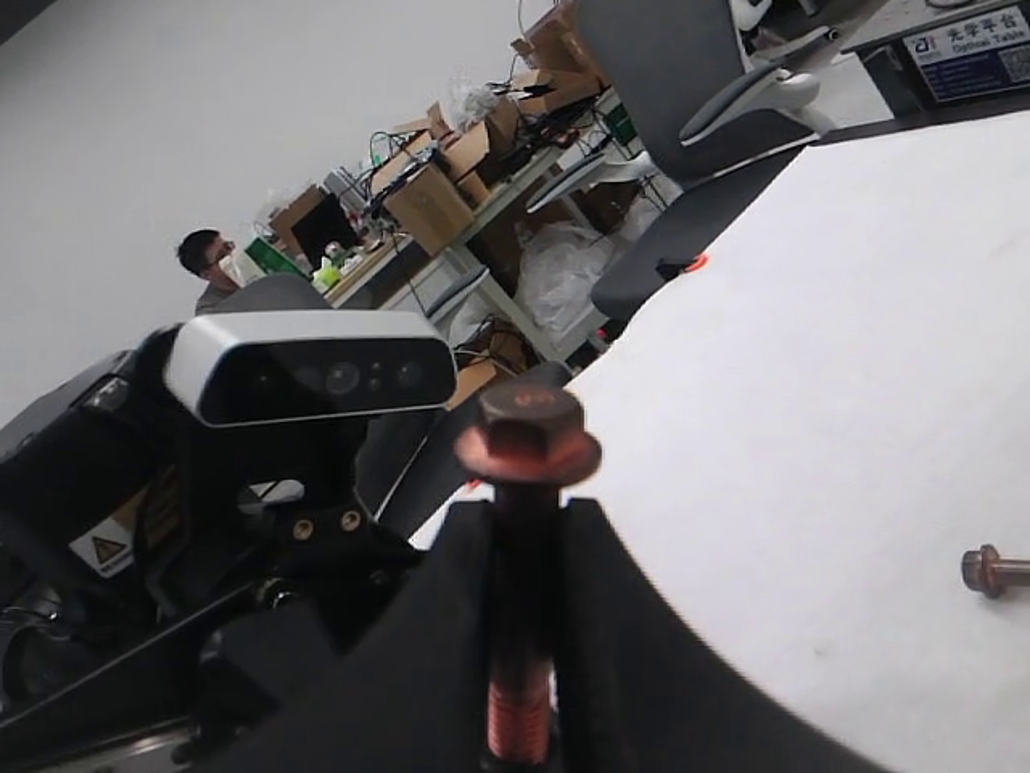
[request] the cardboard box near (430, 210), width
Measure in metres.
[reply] Approx. 0.192 metres
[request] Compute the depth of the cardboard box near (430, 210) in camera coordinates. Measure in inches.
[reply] Approx. 94.6 inches
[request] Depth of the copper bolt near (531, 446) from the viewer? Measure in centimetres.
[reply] Approx. 9.6 centimetres
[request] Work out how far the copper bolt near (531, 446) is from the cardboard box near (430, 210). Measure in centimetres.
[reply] Approx. 236.9 centimetres
